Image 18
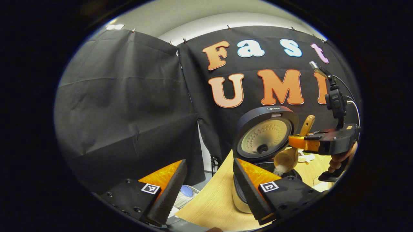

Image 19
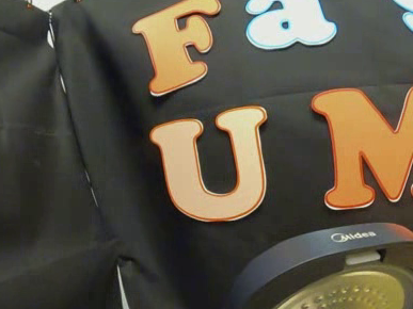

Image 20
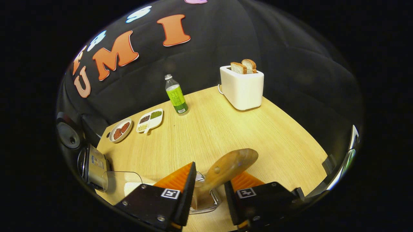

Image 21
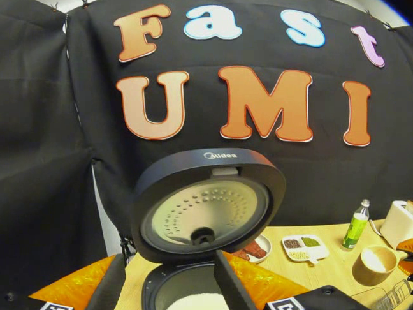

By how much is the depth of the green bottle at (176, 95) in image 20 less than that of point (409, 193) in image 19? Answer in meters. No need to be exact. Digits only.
0.29
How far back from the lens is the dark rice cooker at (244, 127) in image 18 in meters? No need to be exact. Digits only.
0.25
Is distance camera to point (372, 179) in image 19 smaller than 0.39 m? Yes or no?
No
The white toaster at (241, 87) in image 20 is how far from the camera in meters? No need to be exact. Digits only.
0.33
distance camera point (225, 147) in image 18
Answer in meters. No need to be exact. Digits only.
1.12
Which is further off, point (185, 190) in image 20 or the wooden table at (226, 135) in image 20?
wooden table at (226, 135) in image 20
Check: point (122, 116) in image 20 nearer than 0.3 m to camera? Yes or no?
No
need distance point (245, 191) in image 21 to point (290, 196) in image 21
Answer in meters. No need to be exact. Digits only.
0.59
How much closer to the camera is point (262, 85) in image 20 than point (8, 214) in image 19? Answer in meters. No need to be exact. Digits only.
0.35
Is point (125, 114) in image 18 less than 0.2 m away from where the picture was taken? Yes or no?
No
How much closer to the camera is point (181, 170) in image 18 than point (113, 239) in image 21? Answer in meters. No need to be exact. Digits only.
0.93
